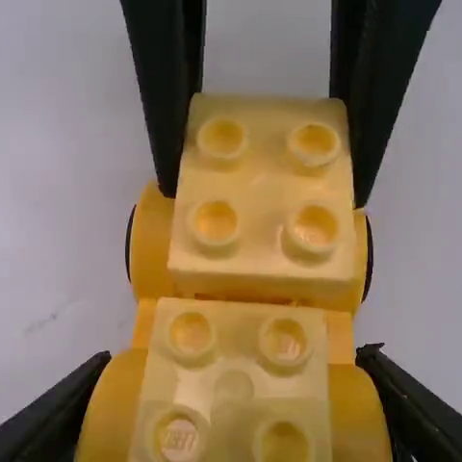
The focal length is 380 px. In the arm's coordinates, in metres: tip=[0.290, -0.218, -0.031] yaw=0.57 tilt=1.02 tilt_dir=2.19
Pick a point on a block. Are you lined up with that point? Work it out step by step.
Block: at (262, 226)
Going straight down, the gripper lands at: (235, 371)
Gap right in the picture ≈ 0.008 m
Gap up in the picture ≈ 0.016 m
Picture right, in the arm's axes = (cos(yaw), sin(yaw)) = (cos(0.57), sin(0.57)) = (0.842, 0.540)
Picture up, in the arm's axes = (-sin(yaw), cos(yaw)) = (-0.540, 0.842)
Move = gap right × picture right + gap up × picture up = 0.008 × (0.842, 0.540) + 0.016 × (-0.540, 0.842) = (-0.002, 0.018) m
Goal = tip + move = (0.290, -0.218) + (-0.002, 0.018) = (0.288, -0.200) m
Length of the move = √((-0.002)² + 0.018²) = 0.018 m
Lined up (within 0.02 m)? 0.018 < 0.02, so yes
